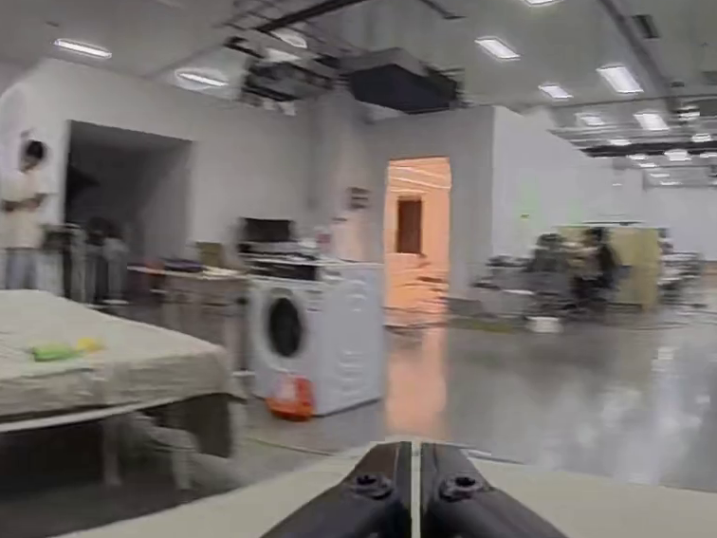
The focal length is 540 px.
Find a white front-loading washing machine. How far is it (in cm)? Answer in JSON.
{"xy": [317, 327], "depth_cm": 280.5}
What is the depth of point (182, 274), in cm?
329.8
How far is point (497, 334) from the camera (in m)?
6.072
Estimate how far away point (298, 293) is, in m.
2.869
